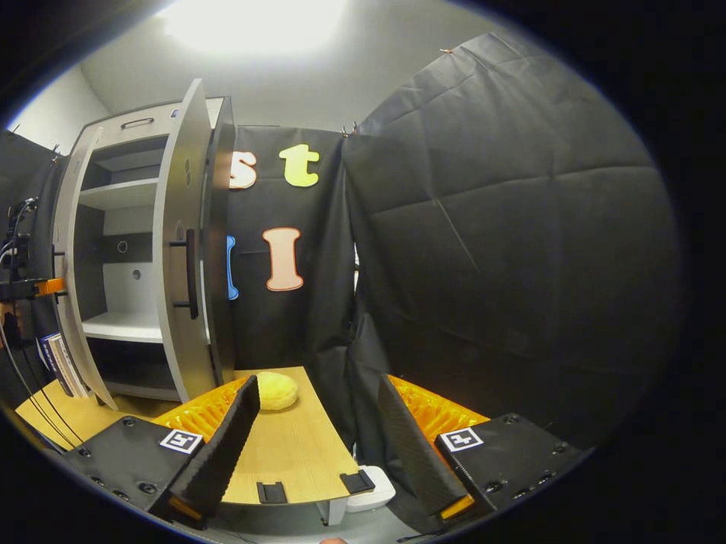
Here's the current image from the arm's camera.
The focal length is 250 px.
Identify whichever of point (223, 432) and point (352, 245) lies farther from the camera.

point (352, 245)

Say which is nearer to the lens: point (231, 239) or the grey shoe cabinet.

grey shoe cabinet

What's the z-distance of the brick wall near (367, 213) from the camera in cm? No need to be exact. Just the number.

not in view

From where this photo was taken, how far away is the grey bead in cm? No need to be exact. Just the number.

not found

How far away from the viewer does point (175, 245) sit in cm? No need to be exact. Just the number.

27

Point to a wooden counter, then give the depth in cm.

(286, 454), 41 cm

